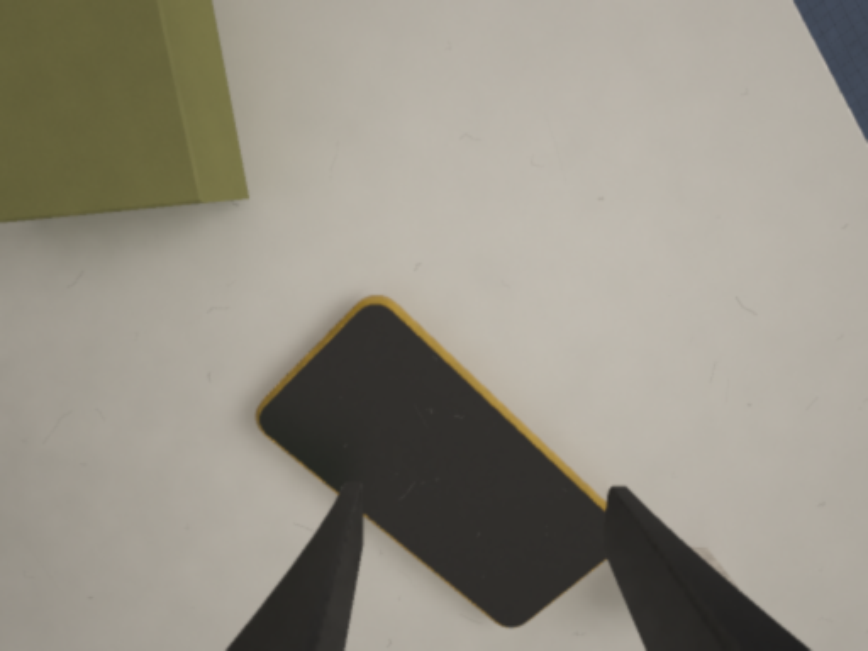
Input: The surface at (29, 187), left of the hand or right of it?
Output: left
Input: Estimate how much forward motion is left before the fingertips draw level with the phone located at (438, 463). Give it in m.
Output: 0.104 m
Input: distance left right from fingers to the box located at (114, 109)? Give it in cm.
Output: 9.3 cm to the left
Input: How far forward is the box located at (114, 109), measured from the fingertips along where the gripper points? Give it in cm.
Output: 6.8 cm
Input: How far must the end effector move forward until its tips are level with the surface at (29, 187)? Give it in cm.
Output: 6.8 cm
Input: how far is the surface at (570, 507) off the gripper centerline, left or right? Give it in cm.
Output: 4.8 cm to the right
